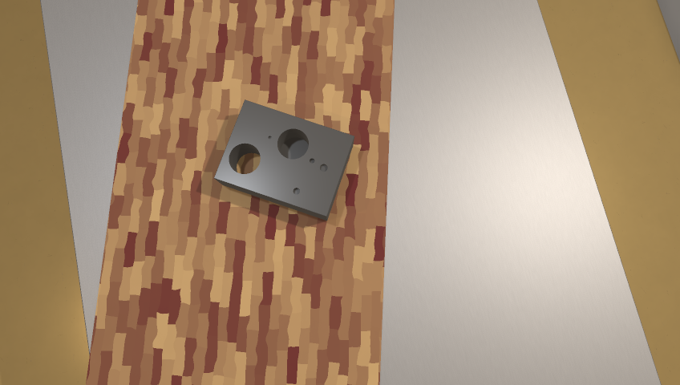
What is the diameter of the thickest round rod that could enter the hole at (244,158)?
4.3 centimetres
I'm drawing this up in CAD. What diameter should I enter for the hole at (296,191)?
0.9 centimetres
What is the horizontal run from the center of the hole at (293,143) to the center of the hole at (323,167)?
5.4 centimetres
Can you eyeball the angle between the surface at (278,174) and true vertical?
90°
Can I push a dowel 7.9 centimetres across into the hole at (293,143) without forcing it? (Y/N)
N
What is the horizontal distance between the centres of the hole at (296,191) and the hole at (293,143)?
6.6 centimetres
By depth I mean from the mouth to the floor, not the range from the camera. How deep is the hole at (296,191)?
0.7 centimetres
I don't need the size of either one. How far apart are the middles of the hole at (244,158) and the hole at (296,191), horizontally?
8.4 centimetres
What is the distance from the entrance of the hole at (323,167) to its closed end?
0.5 centimetres
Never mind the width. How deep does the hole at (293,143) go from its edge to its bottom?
4.3 centimetres
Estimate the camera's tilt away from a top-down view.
10°
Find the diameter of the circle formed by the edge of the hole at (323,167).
1.1 centimetres
